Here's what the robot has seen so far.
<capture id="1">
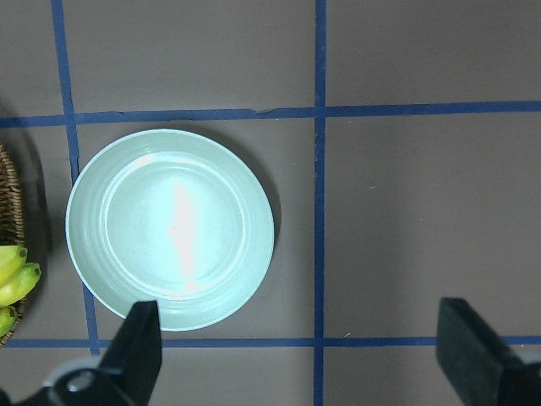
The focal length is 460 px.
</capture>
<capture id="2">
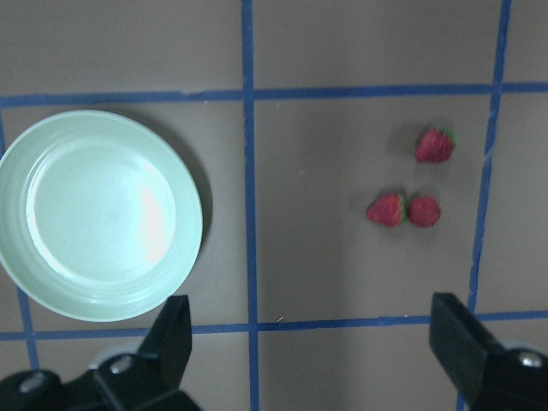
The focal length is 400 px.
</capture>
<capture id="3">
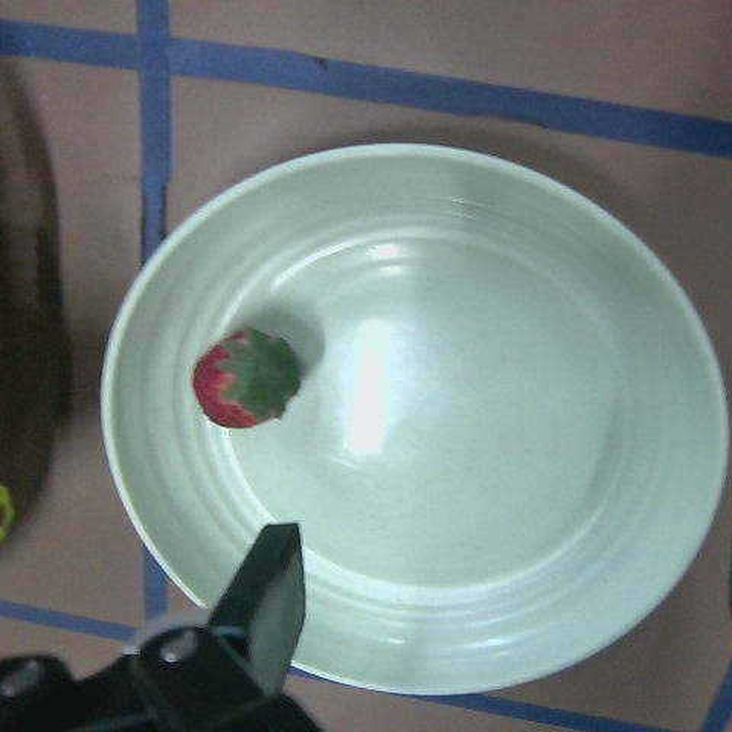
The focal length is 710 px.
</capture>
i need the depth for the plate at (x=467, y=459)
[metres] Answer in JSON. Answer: {"value_m": 0.249}
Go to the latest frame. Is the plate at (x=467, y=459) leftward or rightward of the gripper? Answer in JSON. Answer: {"value": "left"}
